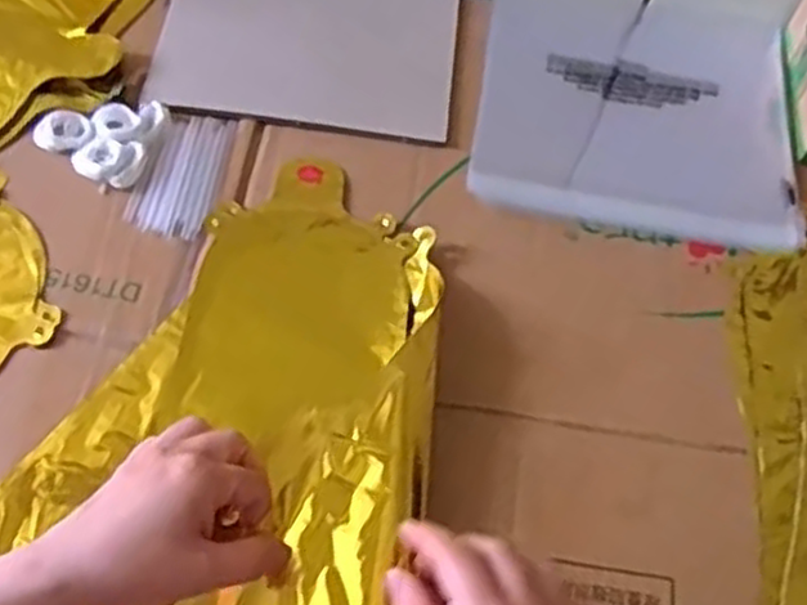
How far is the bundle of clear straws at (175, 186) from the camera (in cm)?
55.3
